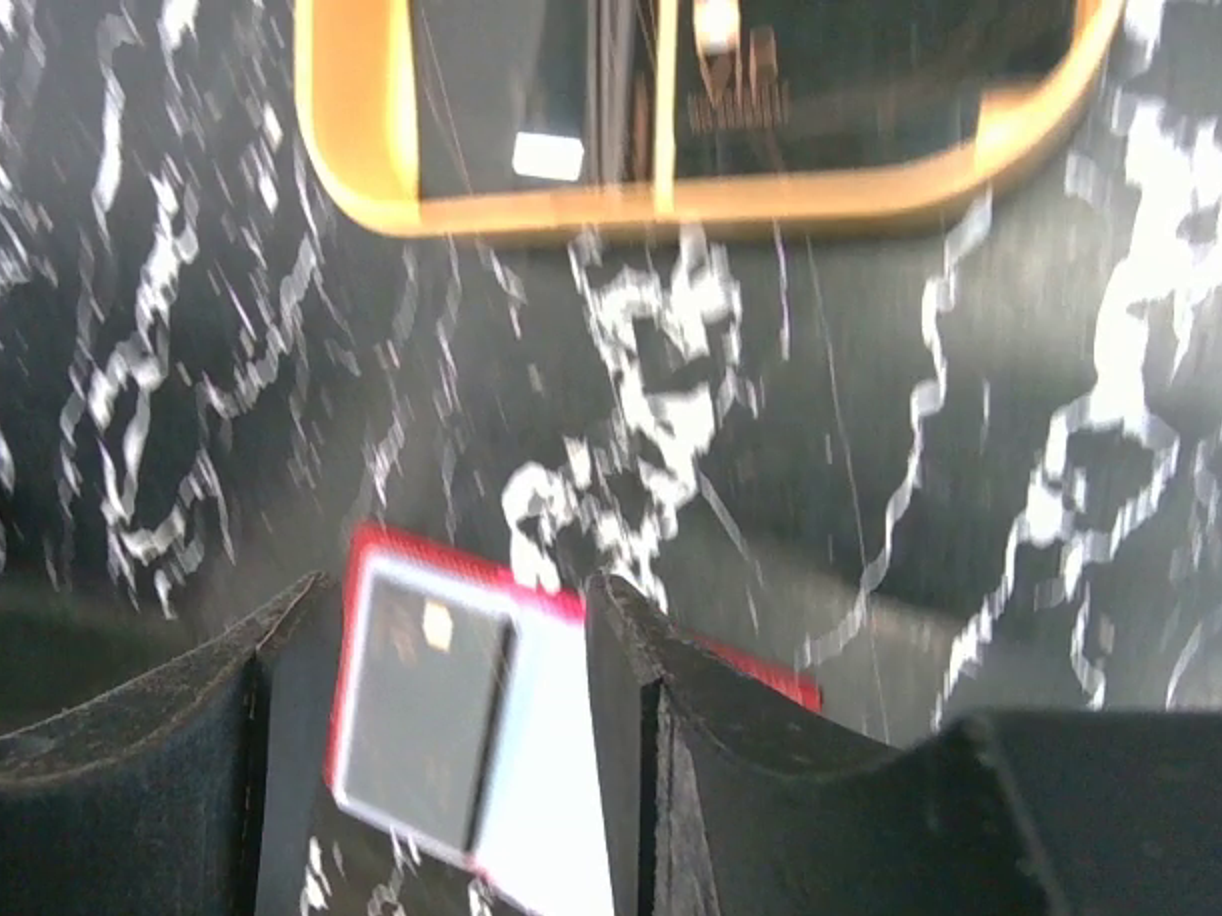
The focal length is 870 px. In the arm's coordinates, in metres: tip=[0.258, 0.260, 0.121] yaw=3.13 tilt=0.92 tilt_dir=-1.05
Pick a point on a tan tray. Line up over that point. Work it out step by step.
Tan tray: pixel (357, 105)
Spot straight below the gripper: (690, 513)
Error right in the image ≈ -0.088 m
Error up in the image ≈ 0.115 m
Image right, in the arm's axes = (cos(yaw), sin(yaw)) = (cos(3.13), sin(3.13)) = (-1.000, 0.012)
Image up, in the arm's axes = (-sin(yaw), cos(yaw)) = (-0.012, -1.000)
Move = error right · image right + error up · image up = -0.088 · (-1.000, 0.012) + 0.115 · (-0.012, -1.000) = (0.087, -0.116) m
Target = tip + move = (0.258, 0.260) + (0.087, -0.116) = (0.345, 0.144) m
Distance to move = √(0.087² + (-0.116)²) = 0.145 m
Lined up to begin with (within 0.02 m)? 0.145 ≥ 0.02, so no
